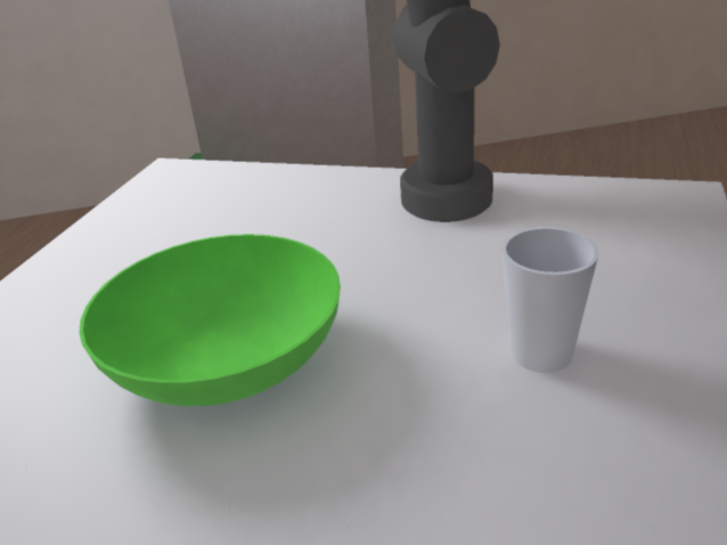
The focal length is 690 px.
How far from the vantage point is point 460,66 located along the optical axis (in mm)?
651

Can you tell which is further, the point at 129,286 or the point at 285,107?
the point at 285,107

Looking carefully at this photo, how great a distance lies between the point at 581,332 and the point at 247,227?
1.234ft

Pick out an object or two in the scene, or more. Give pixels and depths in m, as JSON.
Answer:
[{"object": "bowl", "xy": [212, 318], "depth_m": 0.603}]

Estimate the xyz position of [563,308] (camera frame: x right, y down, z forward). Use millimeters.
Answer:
(139, 25, 480)

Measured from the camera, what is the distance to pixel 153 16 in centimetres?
246.7

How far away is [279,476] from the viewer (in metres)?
0.455

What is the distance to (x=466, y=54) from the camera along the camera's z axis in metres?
0.647

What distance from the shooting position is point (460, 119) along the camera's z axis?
69.3cm

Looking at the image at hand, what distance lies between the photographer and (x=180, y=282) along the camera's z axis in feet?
1.998

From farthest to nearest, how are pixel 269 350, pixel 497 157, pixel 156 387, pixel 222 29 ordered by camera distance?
pixel 497 157 > pixel 222 29 > pixel 269 350 > pixel 156 387

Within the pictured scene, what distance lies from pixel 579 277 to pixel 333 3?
1.096m

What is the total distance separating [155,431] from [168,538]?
3.83 inches

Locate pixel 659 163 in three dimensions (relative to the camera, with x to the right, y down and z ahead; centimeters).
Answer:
(115.8, -42.6, 270.1)

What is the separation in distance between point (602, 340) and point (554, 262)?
7.9cm

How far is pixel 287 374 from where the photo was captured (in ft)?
1.598

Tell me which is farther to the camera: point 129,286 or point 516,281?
point 129,286

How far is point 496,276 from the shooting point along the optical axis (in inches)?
25.06
